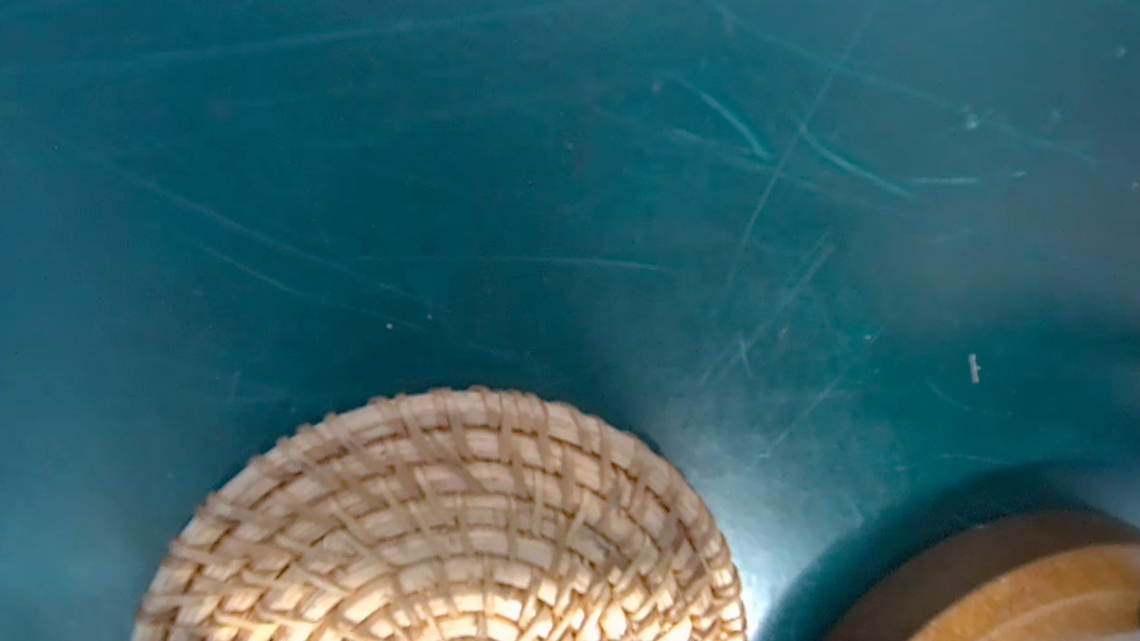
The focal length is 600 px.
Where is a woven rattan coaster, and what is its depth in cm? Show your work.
Pixel: (455, 584)
Endpoints: (142, 605), (741, 605)
Size in the image = 741 − 142 = 599 px
Physical size ≈ 9.6 cm
Distance from the camera = focal length × physical size ÷ size in the image = 600 × 9.6 ÷ 599 = 9.6 cm
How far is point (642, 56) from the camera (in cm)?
8.7
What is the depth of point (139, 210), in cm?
8.4
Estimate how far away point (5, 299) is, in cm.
8.5
